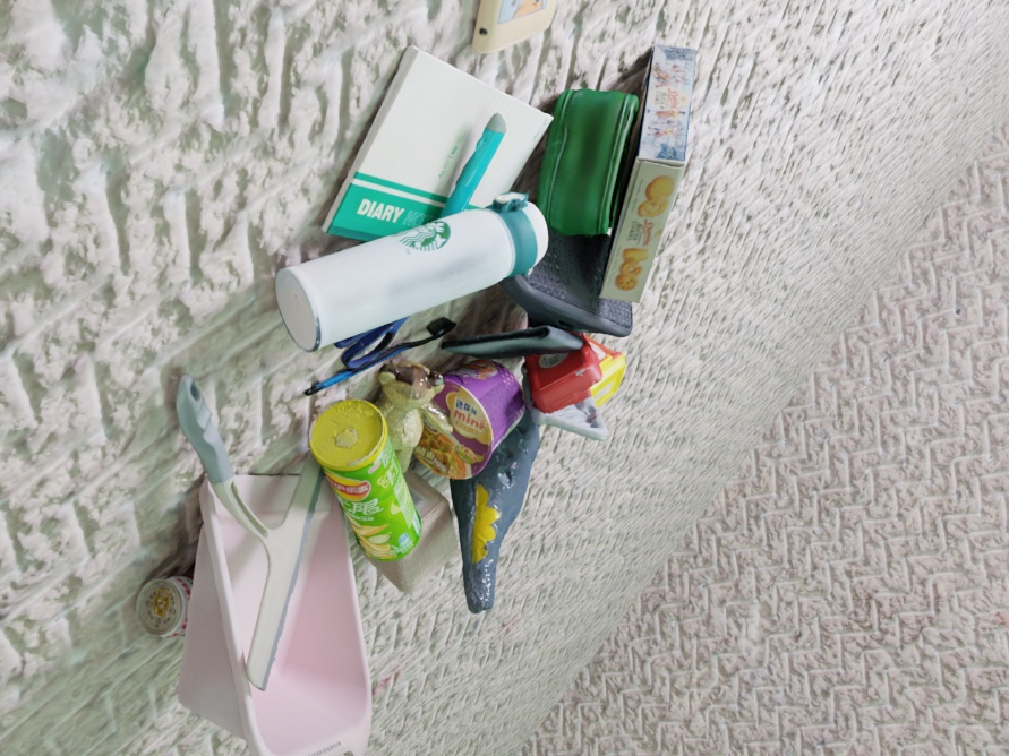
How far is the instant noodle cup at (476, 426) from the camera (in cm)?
108.5
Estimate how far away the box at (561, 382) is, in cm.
113.3
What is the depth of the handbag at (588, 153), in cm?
94.7
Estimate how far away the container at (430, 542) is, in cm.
116.7
